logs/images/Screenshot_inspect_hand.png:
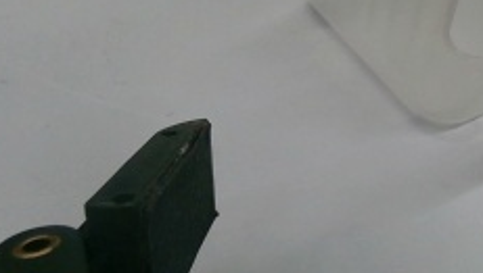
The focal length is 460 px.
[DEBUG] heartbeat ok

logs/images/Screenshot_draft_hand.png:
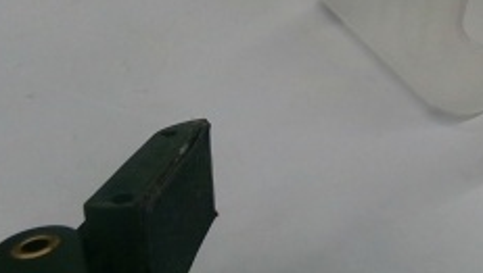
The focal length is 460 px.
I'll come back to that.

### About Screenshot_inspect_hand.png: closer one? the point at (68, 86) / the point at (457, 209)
The point at (457, 209).

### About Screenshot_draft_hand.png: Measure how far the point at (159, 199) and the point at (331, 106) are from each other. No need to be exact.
16 cm.

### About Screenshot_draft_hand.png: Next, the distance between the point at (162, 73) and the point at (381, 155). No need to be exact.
12 cm.

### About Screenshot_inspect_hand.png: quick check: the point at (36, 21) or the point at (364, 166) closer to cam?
The point at (364, 166).

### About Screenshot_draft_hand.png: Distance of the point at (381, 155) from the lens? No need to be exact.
20 cm.

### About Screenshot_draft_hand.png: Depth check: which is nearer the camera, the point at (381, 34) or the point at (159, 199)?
The point at (159, 199).

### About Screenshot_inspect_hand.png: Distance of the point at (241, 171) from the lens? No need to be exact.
20 cm.

